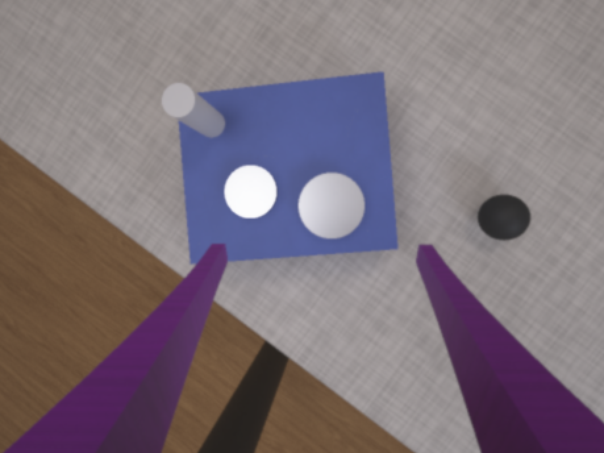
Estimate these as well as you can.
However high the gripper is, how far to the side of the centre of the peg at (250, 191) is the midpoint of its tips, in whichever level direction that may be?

Approx. 8cm

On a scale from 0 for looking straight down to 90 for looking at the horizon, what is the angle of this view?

Approx. 7°

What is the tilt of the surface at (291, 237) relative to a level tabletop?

Approx. 0°

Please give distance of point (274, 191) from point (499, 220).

Approx. 20cm

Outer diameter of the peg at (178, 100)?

Approx. 2cm

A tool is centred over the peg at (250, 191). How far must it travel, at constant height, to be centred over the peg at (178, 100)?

Approx. 7cm

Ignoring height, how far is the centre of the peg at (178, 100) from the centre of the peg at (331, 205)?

Approx. 13cm

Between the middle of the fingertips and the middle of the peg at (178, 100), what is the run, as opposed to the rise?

Approx. 14cm

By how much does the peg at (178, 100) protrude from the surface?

Approx. 6cm

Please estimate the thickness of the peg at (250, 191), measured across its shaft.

Approx. 4cm

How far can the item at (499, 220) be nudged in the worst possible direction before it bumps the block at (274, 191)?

Approx. 8cm

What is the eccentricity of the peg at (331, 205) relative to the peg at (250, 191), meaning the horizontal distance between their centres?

Approx. 7cm

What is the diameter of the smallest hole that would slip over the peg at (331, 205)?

Approx. 5cm

